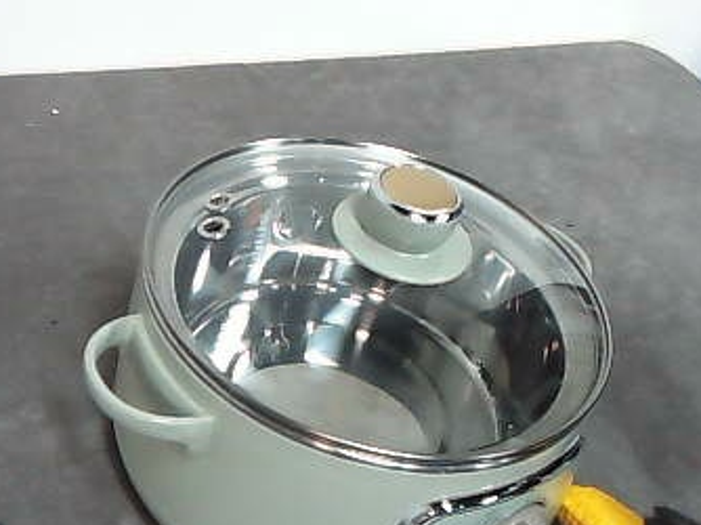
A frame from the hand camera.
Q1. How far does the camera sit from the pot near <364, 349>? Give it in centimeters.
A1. Around 58.7cm

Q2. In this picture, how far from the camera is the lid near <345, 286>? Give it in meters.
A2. Around 0.557m

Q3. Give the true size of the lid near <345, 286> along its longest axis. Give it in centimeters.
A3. Around 23.6cm

